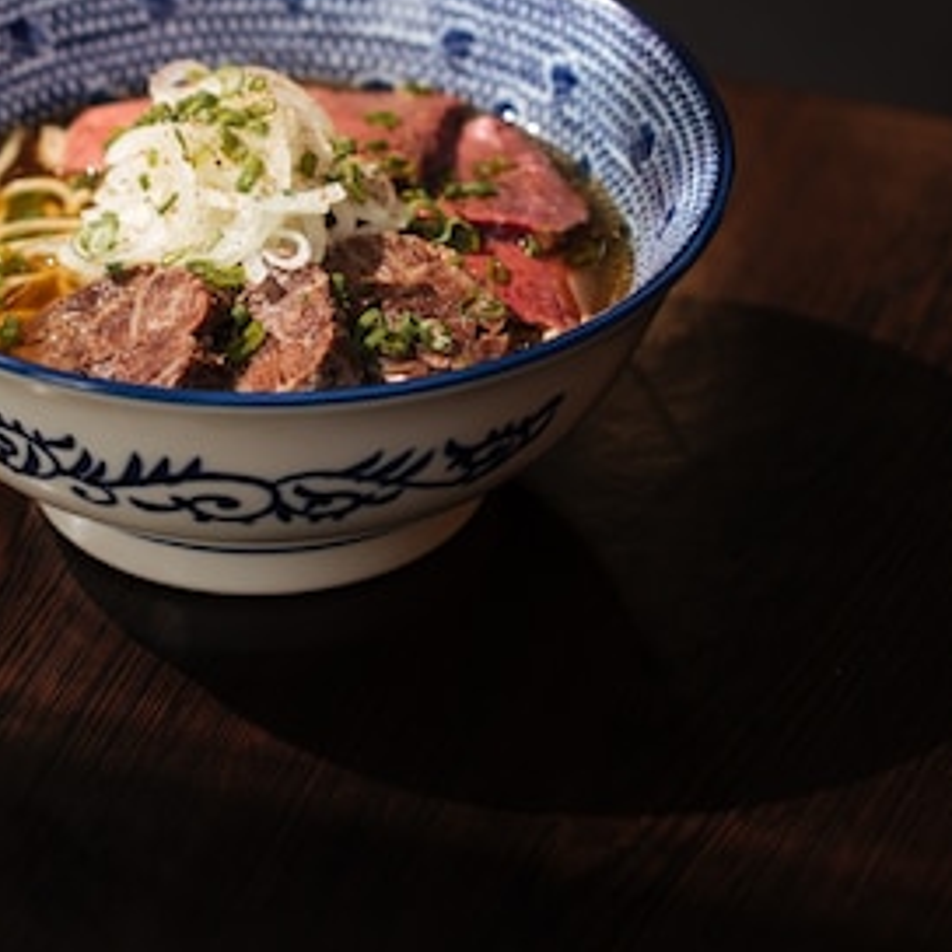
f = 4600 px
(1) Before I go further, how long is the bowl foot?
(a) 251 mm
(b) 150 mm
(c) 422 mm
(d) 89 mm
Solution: d
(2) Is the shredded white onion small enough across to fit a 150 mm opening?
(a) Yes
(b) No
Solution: a
